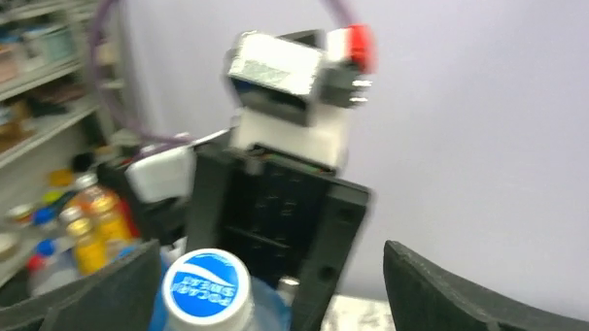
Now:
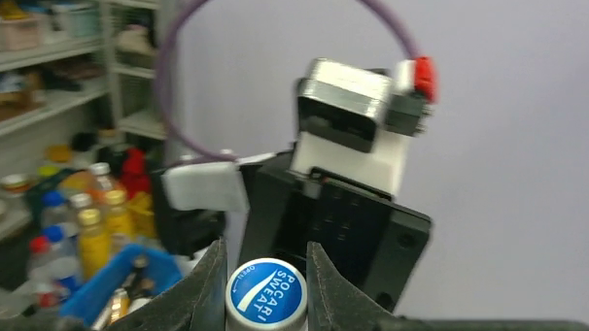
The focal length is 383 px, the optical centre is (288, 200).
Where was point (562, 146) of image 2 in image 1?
[530, 70]
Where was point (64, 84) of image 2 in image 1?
[51, 109]
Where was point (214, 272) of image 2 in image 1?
on the gripper
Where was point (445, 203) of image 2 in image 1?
[425, 151]
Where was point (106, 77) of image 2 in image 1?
[91, 95]
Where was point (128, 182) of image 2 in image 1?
hidden
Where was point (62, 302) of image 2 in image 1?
hidden
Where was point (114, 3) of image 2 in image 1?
[84, 20]
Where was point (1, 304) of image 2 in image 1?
hidden
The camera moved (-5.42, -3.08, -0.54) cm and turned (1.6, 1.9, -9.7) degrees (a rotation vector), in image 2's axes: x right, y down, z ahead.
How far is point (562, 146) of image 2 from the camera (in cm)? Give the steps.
In image 1: (530, 70)
Lens distortion: small
With the camera's turn undone = (530, 70) rotated by (-1.6, -1.9, 9.7) degrees = (528, 125)
Shift in x = 528 - 562 = -34 px
Pixels from centre = 528 - 288 = 240 px
Depth = (focal length * move right - pixels from centre * move ahead) / shift = (383 * (-5.42) - 240 * (-0.54)) / (-34) = (-2075.86 - (-129.6)) / (-34) = -1946.26 / (-34) = 57.2 cm
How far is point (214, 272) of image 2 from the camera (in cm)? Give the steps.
In image 1: it moves with the camera, so can't triangulate
Depth ≈ 11.0 cm
